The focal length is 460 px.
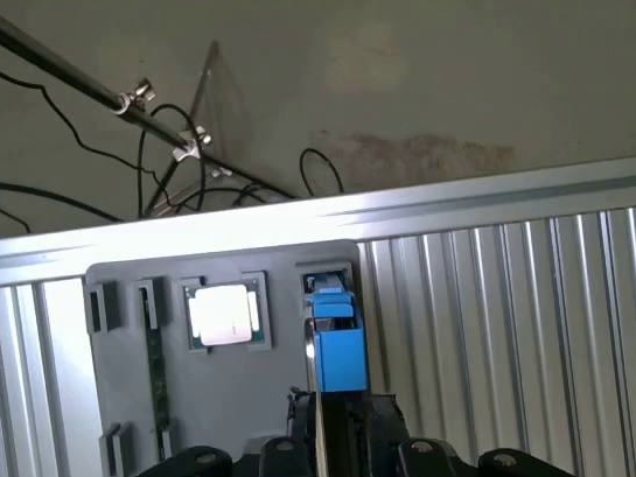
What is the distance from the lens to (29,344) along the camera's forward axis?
1.140 ft

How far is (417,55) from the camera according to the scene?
1.202 metres

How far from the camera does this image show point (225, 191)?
3.752ft

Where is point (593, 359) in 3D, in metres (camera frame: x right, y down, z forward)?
(0.213, 0.094, 0.357)

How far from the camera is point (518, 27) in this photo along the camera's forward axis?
3.956ft

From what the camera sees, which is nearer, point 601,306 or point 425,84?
point 601,306

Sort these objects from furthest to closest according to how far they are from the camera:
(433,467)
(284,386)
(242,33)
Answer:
(242,33) → (284,386) → (433,467)

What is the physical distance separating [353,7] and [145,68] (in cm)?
56.9

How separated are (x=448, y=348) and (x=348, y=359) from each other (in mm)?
187

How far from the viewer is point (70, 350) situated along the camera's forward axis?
0.348 m

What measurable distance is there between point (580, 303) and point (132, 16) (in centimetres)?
126.0

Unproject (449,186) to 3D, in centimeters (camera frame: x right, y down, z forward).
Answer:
(10.0, -4.0, 35.2)

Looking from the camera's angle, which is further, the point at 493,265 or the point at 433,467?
the point at 493,265

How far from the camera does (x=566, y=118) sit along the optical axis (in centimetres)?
120.4

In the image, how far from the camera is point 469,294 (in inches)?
13.95

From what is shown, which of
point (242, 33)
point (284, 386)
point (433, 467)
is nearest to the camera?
point (433, 467)

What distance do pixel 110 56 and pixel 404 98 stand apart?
2.570 feet

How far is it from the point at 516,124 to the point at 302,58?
0.583 metres

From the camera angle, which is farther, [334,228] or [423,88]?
[423,88]

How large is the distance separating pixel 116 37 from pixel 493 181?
3.868 feet

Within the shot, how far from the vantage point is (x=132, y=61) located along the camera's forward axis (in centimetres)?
119.2

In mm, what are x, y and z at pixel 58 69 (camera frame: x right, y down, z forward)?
(-226, -148, 392)

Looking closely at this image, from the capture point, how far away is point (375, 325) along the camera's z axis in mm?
354
